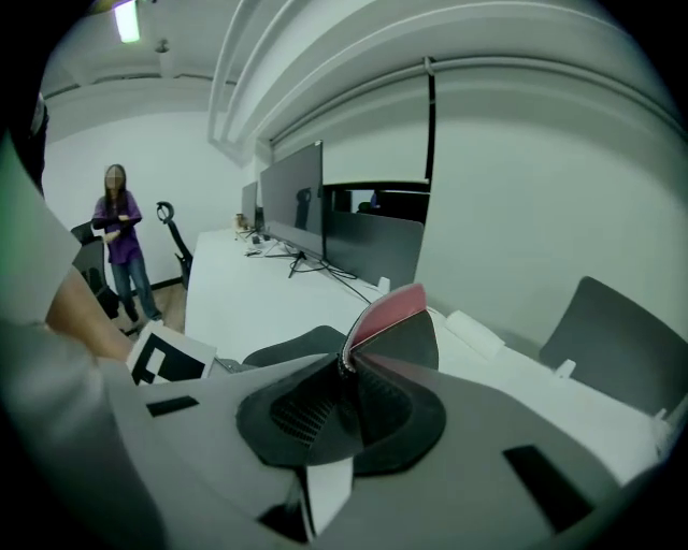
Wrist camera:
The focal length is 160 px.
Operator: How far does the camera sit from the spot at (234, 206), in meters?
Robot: about 2.008 m
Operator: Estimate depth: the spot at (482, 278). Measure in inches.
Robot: about 20.9 in
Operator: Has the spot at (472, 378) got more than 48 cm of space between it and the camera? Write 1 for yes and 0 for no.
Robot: 0
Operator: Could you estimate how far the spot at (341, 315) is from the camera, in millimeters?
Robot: about 438 mm
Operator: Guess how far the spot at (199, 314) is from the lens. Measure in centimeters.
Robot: about 37.4 cm
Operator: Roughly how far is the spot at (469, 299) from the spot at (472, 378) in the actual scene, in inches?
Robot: about 17.3 in
